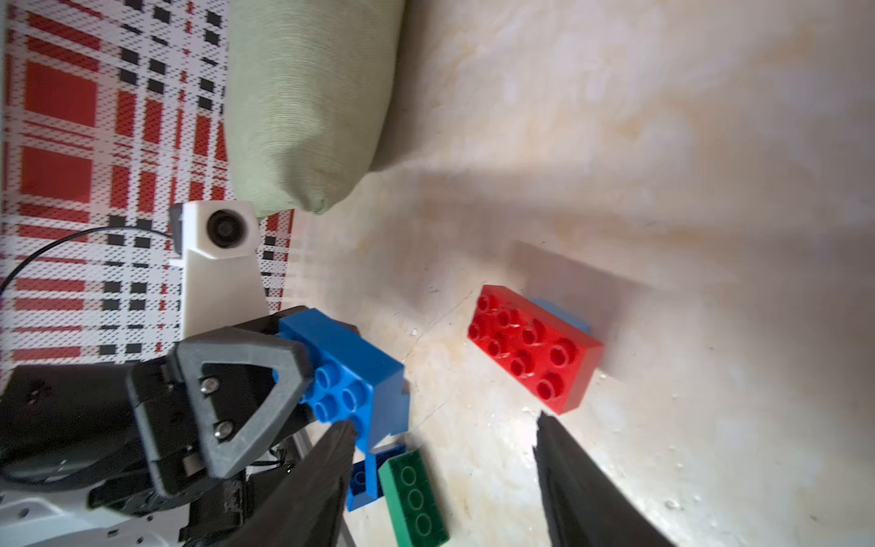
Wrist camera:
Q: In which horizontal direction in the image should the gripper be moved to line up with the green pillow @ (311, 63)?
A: left
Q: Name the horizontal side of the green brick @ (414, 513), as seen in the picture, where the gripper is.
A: right
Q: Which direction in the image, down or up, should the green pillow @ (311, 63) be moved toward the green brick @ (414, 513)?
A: down
